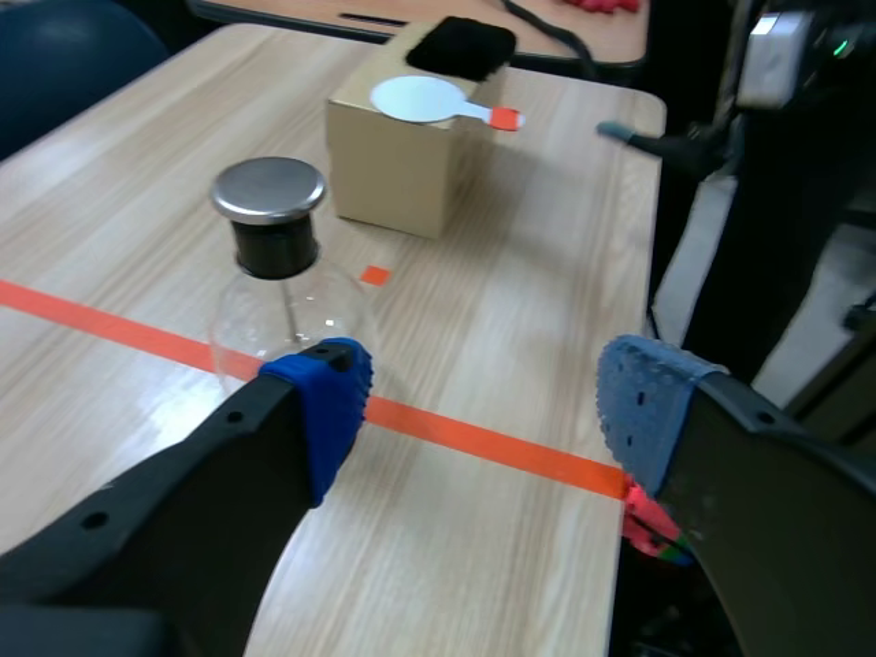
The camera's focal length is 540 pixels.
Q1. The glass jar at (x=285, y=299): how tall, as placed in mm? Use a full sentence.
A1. As it sits, the glass jar at (x=285, y=299) is 153 millimeters tall.

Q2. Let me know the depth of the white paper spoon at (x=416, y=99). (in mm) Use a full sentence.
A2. Seen from the camera, the white paper spoon at (x=416, y=99) lies at a depth of 398 millimeters.

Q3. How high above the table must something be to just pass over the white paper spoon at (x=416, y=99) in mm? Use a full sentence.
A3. The top of the white paper spoon at (x=416, y=99) is 101 millimeters above the table.

